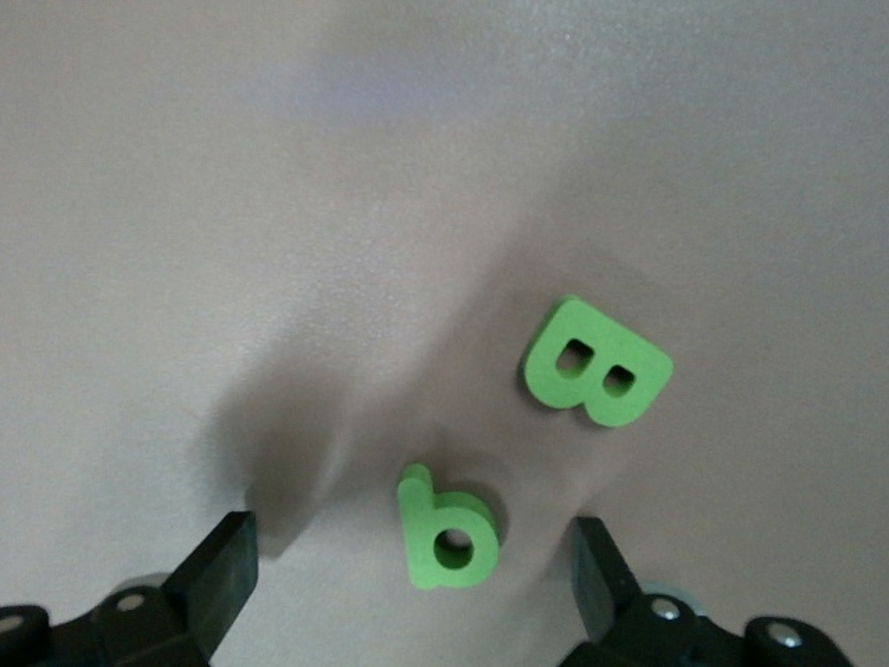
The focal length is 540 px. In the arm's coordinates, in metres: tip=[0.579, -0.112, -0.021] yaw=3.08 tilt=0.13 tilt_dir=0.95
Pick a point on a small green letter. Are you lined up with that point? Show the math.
Small green letter: at (431, 513)
Going straight down, the gripper lands at: (415, 542)
Error right in the image ≈ 0.008 m
Error up in the image ≈ 0.023 m
Image right, in the arm's axes = (cos(yaw), sin(yaw)) = (cos(3.08), sin(3.08)) = (-0.998, 0.062)
Image up, in the arm's axes = (-sin(yaw), cos(yaw)) = (-0.062, -0.998)
Move = error right * image right + error up * image up = 0.008 * (-0.998, 0.062) + 0.023 * (-0.062, -0.998) = (-0.009, -0.022) m
Target = tip + move = (0.579, -0.112) + (-0.009, -0.022) = (0.570, -0.134) m
Distance to move = sqrt((-0.009)^2 + (-0.022)^2) = 0.024 m
Lined up (within 0.02 m)? 0.024 >= 0.02, so no
